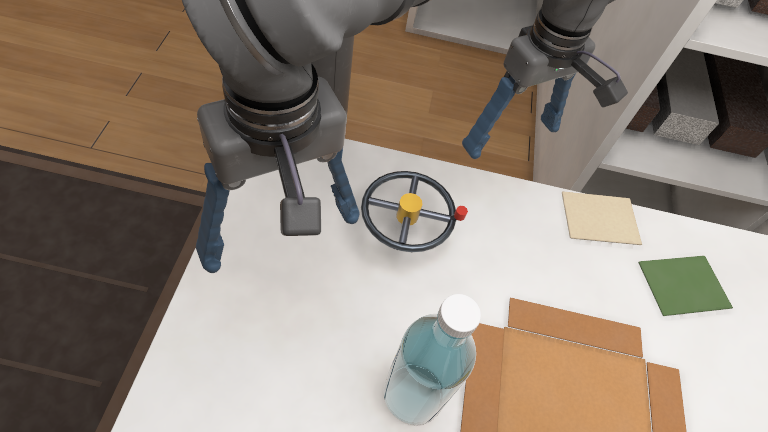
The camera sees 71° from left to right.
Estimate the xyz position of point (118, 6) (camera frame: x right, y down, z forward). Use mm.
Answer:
(-1103, -870, 2253)

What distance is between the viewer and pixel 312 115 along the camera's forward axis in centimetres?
37.4

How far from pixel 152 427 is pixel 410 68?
72.60 inches

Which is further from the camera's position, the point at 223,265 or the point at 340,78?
the point at 340,78

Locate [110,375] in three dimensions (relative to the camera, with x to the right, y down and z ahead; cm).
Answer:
(-72.1, 42.1, 143.0)

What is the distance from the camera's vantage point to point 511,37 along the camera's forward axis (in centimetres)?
240.7

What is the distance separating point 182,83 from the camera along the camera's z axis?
2.058 m

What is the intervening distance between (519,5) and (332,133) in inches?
95.86

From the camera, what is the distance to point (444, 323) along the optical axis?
52.0cm

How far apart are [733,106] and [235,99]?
155.9 centimetres

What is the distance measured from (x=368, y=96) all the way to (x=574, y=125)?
0.830 metres

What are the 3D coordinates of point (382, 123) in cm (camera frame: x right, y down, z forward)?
(-0.6, -35.3, 206.8)

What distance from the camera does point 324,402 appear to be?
73.4cm

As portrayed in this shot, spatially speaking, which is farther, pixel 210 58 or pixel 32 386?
pixel 210 58

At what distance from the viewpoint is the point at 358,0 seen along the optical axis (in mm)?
326

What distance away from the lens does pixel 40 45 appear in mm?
2078

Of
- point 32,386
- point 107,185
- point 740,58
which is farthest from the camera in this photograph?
point 107,185

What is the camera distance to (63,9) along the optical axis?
2.203m

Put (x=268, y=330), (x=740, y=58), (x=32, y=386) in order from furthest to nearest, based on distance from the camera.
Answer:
(x=32, y=386), (x=740, y=58), (x=268, y=330)

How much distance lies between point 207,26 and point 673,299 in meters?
0.860

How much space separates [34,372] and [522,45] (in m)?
1.457

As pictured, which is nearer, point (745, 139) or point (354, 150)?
point (354, 150)

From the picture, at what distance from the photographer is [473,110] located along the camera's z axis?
85.27 inches
